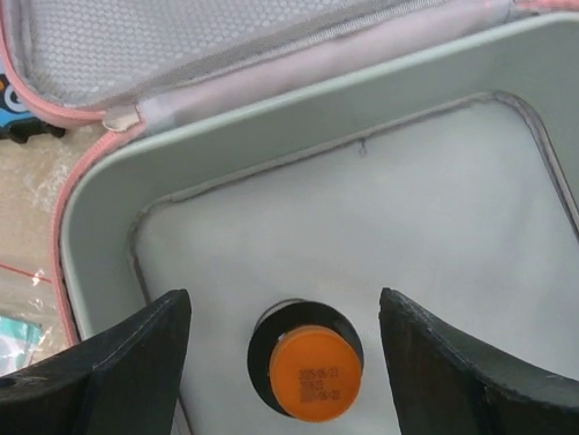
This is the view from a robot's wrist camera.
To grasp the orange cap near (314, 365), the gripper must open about 29 millimeters.
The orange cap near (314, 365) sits 140 millimeters from the camera.
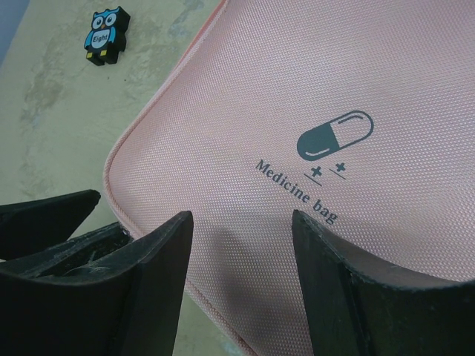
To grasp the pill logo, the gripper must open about 16 millimeters.
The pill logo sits 146 millimeters from the camera.
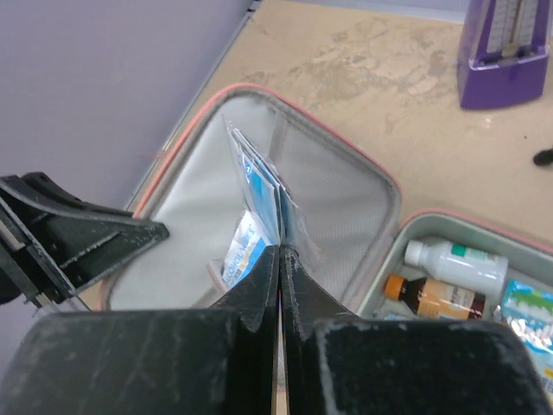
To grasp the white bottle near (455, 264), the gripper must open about 44 millimeters.
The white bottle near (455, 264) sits 361 millimeters from the camera.
